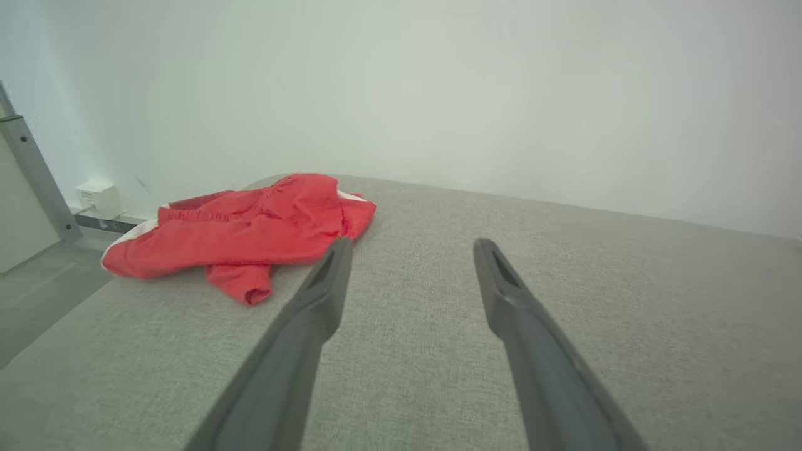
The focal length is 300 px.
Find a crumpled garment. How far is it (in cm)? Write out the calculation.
Position in the image: (251, 225)
Opposite edges: (119, 275), (373, 216)
Size in the image = sqrt((373 - 119)**2 + (275 - 216)**2) = 261 px
Real size ~ 25.4 cm
Depth = focal length * real size / size in the image = 300 * 25.4 / 261 = 29.2 cm
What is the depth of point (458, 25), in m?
0.525
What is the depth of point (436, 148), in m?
0.633
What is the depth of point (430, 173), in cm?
66.1
